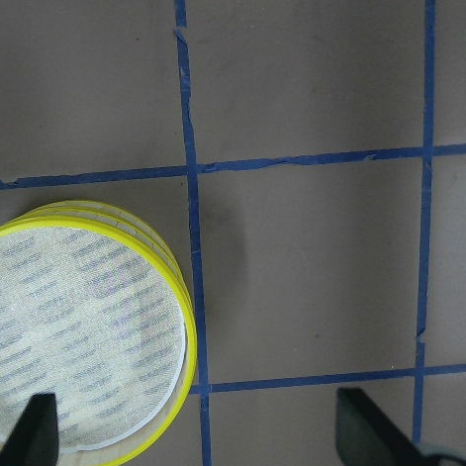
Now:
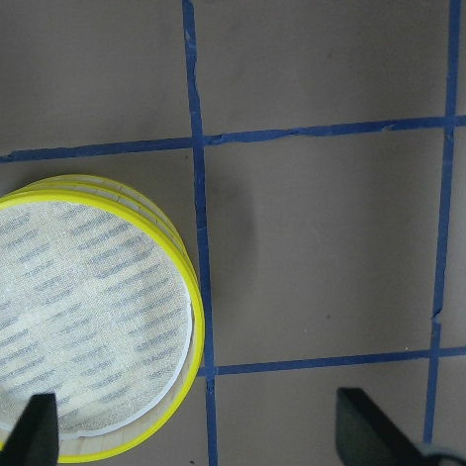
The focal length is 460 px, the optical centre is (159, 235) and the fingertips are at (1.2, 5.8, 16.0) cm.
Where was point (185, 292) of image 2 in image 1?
[179, 312]
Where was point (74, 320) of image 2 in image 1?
[75, 338]
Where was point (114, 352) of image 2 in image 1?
[112, 369]
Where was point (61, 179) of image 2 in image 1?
[64, 205]
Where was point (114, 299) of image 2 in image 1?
[112, 318]
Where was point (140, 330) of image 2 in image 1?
[137, 348]
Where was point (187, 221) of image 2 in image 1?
[182, 244]
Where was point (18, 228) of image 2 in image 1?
[23, 251]
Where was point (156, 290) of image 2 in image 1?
[152, 310]
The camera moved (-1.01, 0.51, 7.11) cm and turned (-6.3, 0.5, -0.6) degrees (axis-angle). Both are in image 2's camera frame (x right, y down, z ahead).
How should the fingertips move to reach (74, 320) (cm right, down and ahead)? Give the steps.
In image 1: (75, 338)
Lens distortion: too large to triangulate
Depth by eye ≈ 34.2 cm
Right of the camera = (x - centre x) × depth / focal length = (74 - 159) × 34.2 / 460 = -6.3 cm
Down from the camera = (y - centre y) × depth / focal length = (320 - 235) × 34.2 / 460 = 6.3 cm
From the fingertips = (right, down, depth) - fingertips = (-6.3, 6.3, 34.2) - (1.2, 5.8, 16.0) = (-7.5, 0.5, 18.2) cm
If I closed now, would that point be between the fingertips? no
